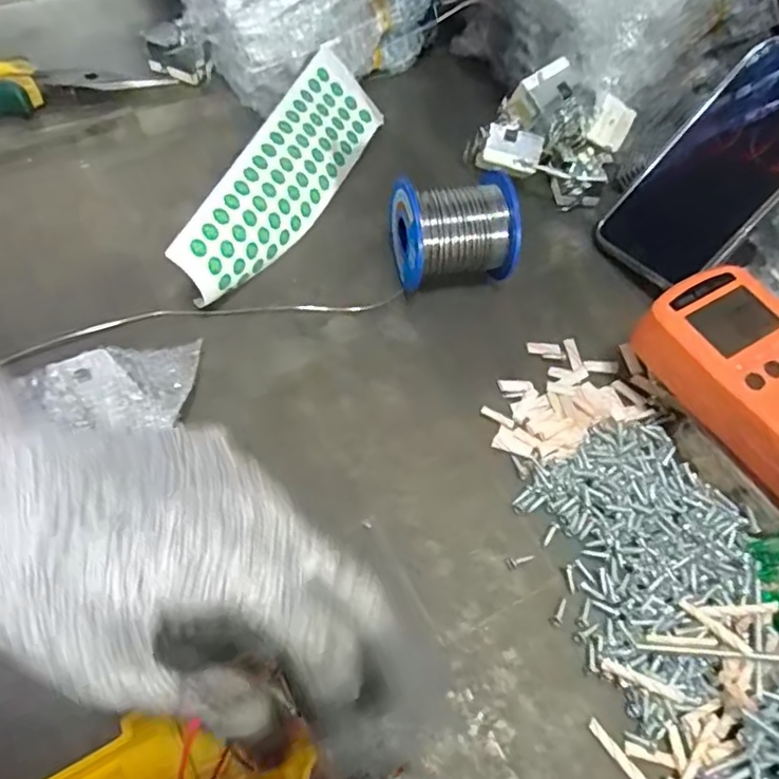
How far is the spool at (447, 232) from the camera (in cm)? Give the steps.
Edges: (389, 232), (522, 232)
Physical size ≈ 7.9 cm
Size in the image = 522 - 389 = 133 px
Focal length ≈ 610 px
Distance = focal length * physical size / size in the image = 610 * 7.9 / 133 = 36.2 cm
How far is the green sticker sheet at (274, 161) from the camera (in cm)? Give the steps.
Edges: (361, 86), (196, 302)
Physical size ≈ 17.3 cm
Size in the image = sqrt((361 - 196)^2 + (302 - 86)^2) = 272 px
Distance = focal length * physical size / size in the image = 610 * 17.3 / 272 = 38.8 cm
